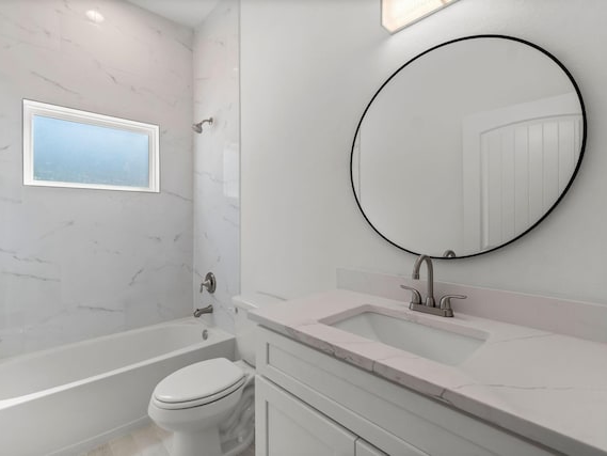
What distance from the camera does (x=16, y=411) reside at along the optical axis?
144cm

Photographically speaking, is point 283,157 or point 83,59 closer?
point 283,157

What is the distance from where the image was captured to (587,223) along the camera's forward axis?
86 centimetres

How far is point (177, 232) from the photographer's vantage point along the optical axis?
268 cm

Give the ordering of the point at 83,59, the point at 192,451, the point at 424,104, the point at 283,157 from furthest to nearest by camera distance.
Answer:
1. the point at 83,59
2. the point at 283,157
3. the point at 192,451
4. the point at 424,104

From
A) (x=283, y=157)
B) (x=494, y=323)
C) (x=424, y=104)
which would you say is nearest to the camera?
(x=494, y=323)

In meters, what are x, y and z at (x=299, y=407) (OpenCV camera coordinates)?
(-0.01, 0.53, 0.89)

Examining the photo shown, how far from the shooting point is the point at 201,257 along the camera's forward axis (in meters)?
2.67

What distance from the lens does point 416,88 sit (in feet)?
3.95

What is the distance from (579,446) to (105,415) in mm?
2086

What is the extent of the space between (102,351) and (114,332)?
0.51 feet

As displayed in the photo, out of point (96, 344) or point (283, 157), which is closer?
point (283, 157)

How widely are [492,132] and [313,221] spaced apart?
0.89m

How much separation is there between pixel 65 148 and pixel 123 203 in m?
0.53

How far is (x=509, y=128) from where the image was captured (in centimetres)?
99

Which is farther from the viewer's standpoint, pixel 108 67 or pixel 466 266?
pixel 108 67

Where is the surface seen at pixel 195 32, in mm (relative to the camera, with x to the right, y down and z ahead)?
(-964, -1746, 2696)

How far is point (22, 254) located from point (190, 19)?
223 centimetres

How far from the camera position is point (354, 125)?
4.71ft

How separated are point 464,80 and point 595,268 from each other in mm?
721

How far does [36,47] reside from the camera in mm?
2014

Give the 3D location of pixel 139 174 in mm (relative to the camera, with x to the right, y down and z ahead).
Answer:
(-1385, -449, 2538)

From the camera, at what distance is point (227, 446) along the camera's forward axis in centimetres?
161
